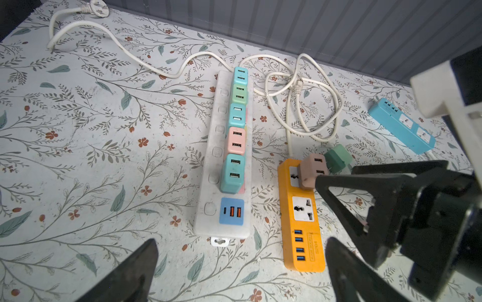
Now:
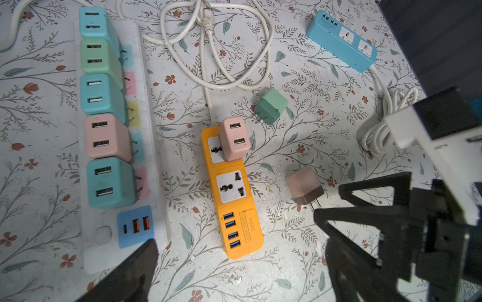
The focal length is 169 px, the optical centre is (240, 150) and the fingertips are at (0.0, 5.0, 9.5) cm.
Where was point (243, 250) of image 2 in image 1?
[307, 266]
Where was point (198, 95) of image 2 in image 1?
[280, 134]
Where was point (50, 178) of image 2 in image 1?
[178, 160]
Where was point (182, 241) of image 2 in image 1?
[253, 241]
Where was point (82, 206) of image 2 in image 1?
[203, 183]
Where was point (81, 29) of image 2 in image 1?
[234, 78]
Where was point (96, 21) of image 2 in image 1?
[242, 75]
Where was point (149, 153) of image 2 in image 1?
[248, 163]
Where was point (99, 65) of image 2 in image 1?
[242, 100]
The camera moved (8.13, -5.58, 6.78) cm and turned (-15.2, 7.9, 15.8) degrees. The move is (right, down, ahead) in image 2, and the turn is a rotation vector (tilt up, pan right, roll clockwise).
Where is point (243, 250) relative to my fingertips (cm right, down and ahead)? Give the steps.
Same point in image 1: (307, 266)
Lens distortion: small
Without the rotation = (307, 266) rotated by (15.2, -7.9, -15.8) degrees = (294, 191)
Shift in y = 191 - 250 = -59 px
Pixels from centre = 191 - 150 = 41 px
Depth = (focal length × move down - pixels from centre × move ahead) / shift = (169 × (-5.58) - 41 × 6.78) / (-59) = (-943.02 - 277.98) / (-59) = -1221 / (-59) = 20.7 cm
Right of the camera ≈ 0.4 cm
Down from the camera ≈ 11.4 cm
From the fingertips = (right, down, depth) - fingertips = (0.4, 11.4, 20.7) - (0.0, 5.0, 9.5) = (0.4, 6.4, 11.2) cm
If I closed now, would that point be between the fingertips? no
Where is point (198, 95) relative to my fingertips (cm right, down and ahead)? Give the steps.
Same point in image 1: (280, 134)
Lens distortion: small
Without the rotation = (280, 134) rotated by (15.2, -7.9, -15.8) degrees = (246, 80)
Shift in x = 246 - 198 = 48 px
Pixels from centre = 246 - 240 = 6 px
Depth = (focal length × move right - pixels from centre × move ahead) / shift = (169 × 8.13 - 6 × 6.78) / 48 = (1373.97 - 40.68) / 48 = 1333.29 / 48 = 27.8 cm
Right of the camera ≈ -6.9 cm
Down from the camera ≈ -8.4 cm
From the fingertips = (right, down, depth) - fingertips = (-6.9, -8.4, 27.8) - (0.0, 5.0, 9.5) = (-6.9, -13.4, 18.3) cm
If I closed now, would that point be between the fingertips? no
